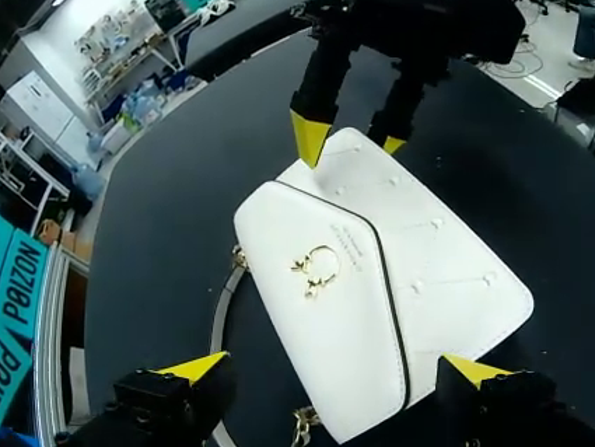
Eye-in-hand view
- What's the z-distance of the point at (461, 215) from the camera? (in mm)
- 216 mm.
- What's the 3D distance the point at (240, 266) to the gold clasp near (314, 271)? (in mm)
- 123 mm.
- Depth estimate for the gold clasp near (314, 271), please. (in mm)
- 183 mm.
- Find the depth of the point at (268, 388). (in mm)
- 207 mm.
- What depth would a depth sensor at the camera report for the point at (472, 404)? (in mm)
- 64 mm.
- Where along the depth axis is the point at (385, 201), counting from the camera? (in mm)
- 184 mm.
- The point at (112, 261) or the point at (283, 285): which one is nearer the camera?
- The point at (283, 285).
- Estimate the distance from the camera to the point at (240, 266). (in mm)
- 285 mm.
